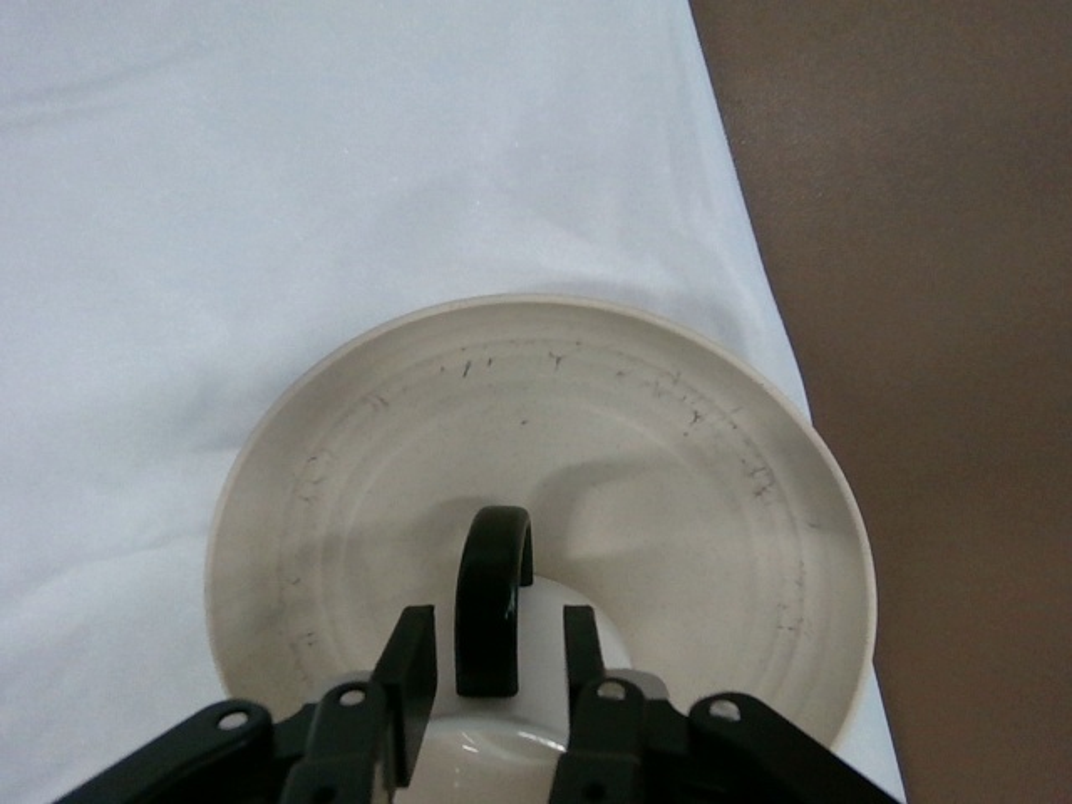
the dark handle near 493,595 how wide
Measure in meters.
0.016
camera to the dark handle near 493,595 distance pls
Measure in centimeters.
16.9
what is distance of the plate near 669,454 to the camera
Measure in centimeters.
22.8
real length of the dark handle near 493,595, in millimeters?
55
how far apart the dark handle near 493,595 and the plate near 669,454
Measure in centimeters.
8.8
